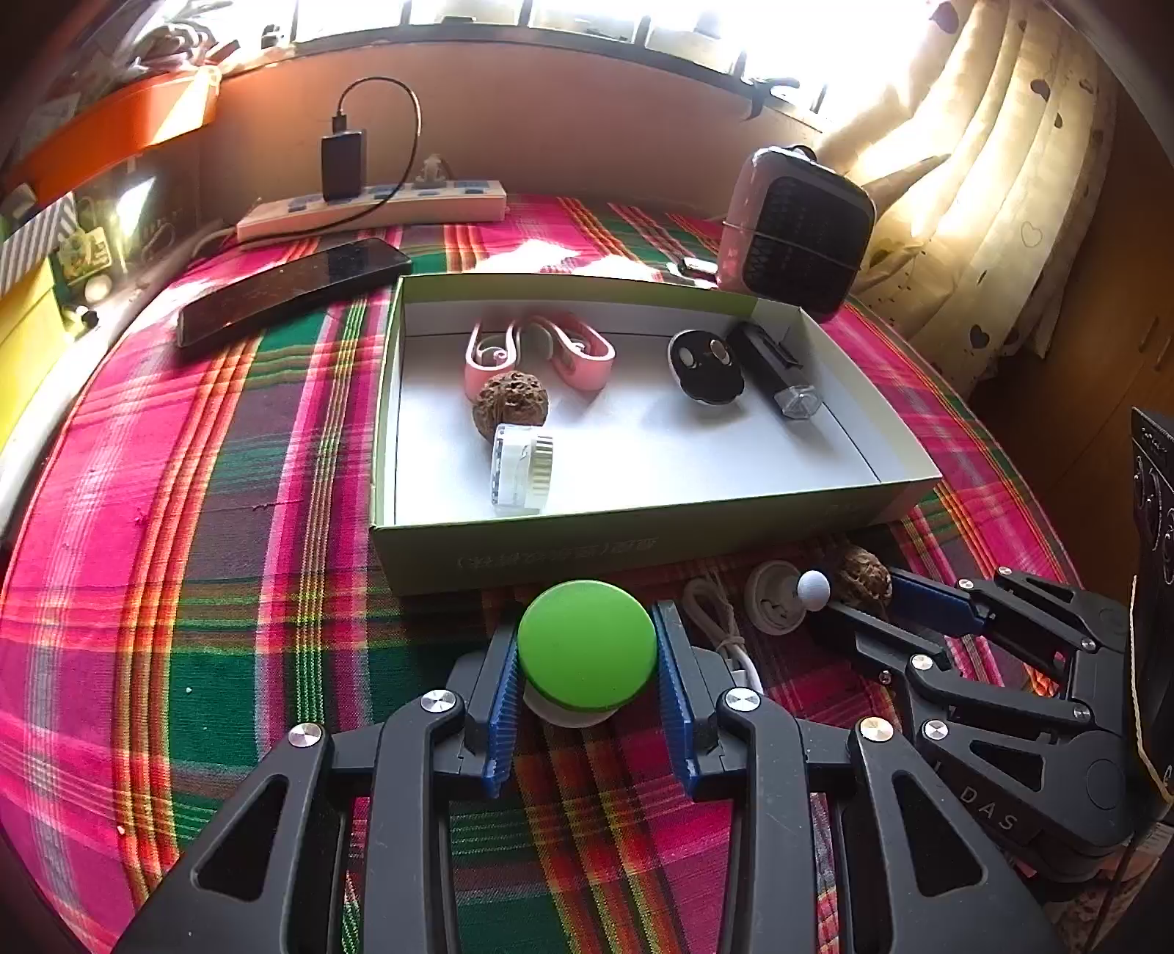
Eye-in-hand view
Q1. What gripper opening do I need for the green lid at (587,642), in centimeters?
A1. 3.2 centimeters.

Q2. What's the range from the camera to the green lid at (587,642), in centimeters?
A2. 10.0 centimeters.

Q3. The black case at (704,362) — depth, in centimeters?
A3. 20.9 centimeters.

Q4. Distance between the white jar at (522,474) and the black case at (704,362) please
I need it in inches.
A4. 4.8 inches.

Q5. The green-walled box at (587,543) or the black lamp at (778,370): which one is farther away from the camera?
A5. The black lamp.

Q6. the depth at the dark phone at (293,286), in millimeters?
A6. 212 millimeters.

